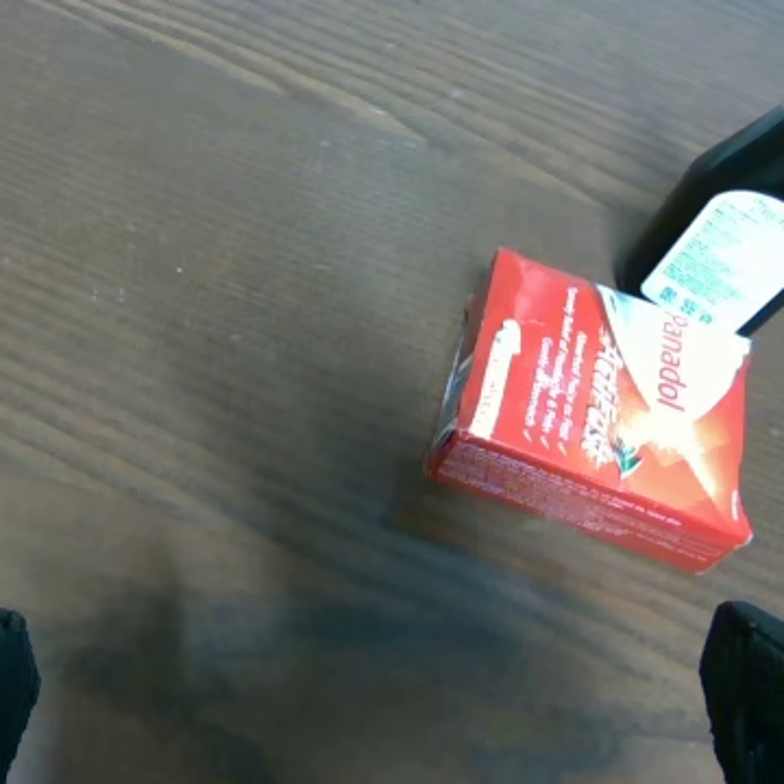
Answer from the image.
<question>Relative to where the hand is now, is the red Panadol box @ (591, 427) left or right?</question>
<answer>Right</answer>
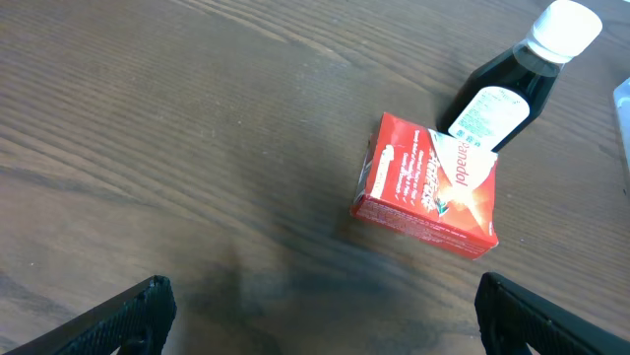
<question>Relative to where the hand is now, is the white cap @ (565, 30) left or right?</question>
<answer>Right</answer>
